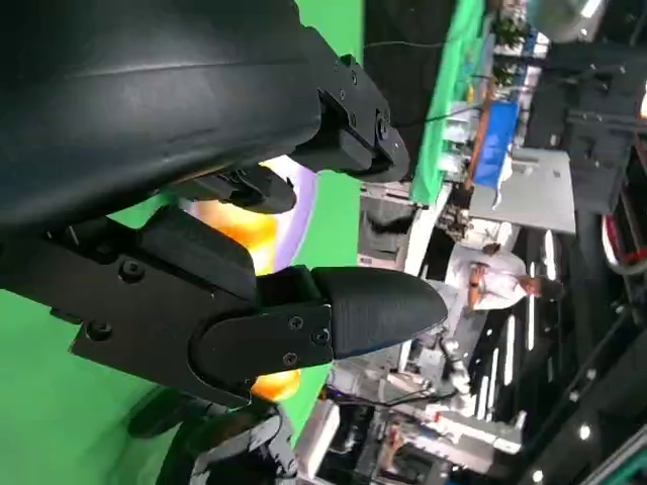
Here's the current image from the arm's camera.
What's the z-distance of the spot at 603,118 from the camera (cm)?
210.0 centimeters
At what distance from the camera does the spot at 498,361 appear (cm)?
577.4 centimeters
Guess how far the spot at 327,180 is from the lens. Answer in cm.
53.0 centimeters
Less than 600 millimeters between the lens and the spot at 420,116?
no
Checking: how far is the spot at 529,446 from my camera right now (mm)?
5149 millimeters
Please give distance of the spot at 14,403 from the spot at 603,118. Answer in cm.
261.1 centimeters
